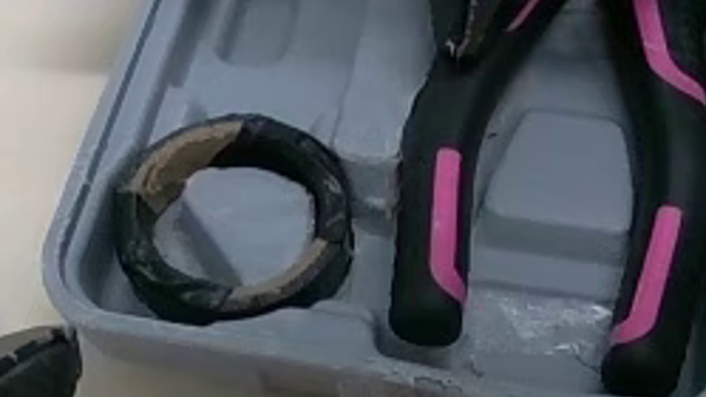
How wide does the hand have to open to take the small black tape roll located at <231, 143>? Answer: Maybe 4.2 cm.
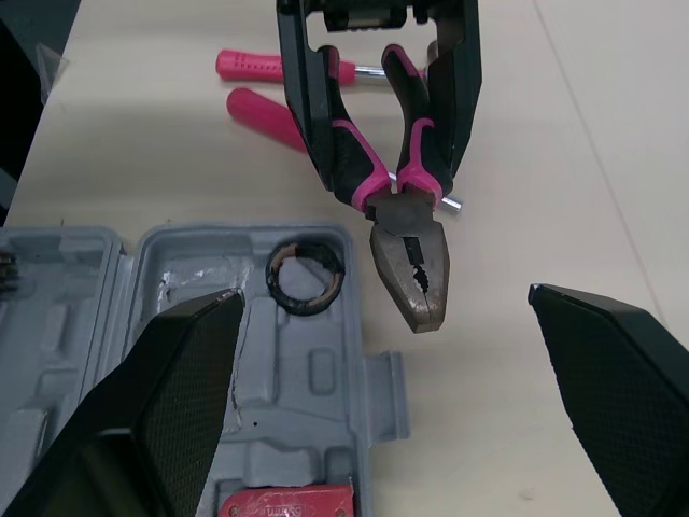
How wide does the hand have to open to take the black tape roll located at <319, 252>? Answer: Maybe 4.3 cm.
